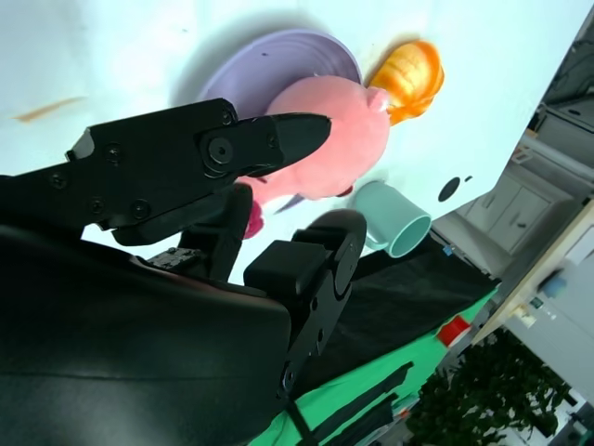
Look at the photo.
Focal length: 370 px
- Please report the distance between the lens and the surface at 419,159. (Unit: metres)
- approximately 0.550 metres
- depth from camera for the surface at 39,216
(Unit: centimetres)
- approximately 6.7 centimetres
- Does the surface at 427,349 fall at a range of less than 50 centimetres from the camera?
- no
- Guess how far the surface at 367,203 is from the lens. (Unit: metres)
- approximately 0.505 metres
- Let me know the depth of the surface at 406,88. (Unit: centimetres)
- approximately 37.3 centimetres
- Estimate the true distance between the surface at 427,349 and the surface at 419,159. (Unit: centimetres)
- approximately 61.9 centimetres
